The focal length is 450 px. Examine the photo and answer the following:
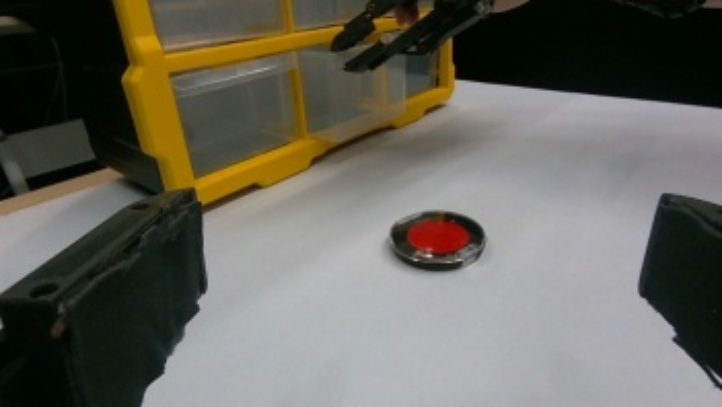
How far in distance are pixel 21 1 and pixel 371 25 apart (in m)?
0.97

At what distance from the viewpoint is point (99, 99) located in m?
0.36

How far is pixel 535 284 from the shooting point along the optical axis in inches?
9.85

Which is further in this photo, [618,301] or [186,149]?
[186,149]

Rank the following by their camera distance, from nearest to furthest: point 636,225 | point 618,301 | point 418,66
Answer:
point 618,301
point 636,225
point 418,66

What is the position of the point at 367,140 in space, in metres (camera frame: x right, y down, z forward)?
(0.007, -0.068, 0.485)

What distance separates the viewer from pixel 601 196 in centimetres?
33.6

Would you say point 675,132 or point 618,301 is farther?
point 675,132

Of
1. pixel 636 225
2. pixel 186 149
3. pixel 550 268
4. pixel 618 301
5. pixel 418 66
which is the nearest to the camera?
pixel 618 301

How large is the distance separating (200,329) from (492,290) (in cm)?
15.8

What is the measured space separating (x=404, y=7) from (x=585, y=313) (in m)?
0.28

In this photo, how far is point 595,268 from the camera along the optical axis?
25.9cm

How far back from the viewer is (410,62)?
0.52 m

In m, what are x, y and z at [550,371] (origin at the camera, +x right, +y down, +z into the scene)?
(0.085, 0.075, 0.197)

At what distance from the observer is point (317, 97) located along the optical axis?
1.309ft

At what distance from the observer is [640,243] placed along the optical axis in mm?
278

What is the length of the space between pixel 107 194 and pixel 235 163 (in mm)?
121

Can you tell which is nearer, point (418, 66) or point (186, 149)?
point (186, 149)

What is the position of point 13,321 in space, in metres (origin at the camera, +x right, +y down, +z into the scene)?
(-0.046, 0.016, 0.062)

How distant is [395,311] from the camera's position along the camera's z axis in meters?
0.24

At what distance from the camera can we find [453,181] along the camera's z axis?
379mm

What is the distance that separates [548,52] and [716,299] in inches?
31.62

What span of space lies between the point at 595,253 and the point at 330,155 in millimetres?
266
